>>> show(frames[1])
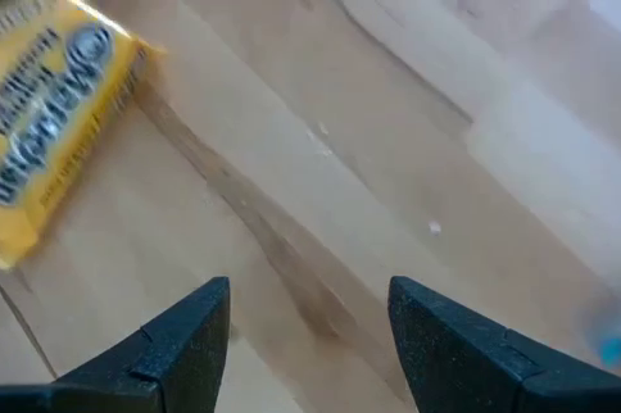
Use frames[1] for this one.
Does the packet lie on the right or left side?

left

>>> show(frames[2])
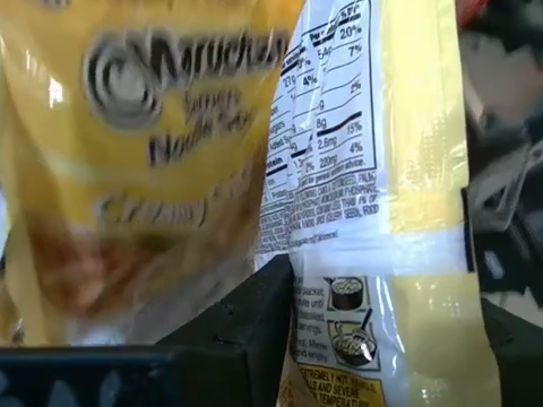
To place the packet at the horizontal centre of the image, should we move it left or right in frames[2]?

left

